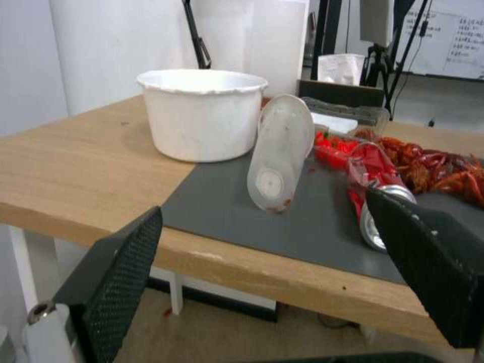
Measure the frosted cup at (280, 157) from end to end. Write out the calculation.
Physical span ≈ 14.6 cm
Edge pixels: (269, 210), (293, 96)
Span in pixels = √((293 - 269)² + (210 - 96)²) = 116 px
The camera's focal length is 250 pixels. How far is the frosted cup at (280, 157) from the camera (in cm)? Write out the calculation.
Depth = focal length × physical span / span in pixels = 250 × 14.6 / 116 = 31.5 cm
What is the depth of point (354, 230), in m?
0.28
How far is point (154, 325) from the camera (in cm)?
108.1
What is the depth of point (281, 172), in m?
0.28
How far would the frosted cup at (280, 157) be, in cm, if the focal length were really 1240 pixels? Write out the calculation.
Depth = focal length × physical span / span in pixels = 1240 × 14.6 / 116 = 156.1 cm
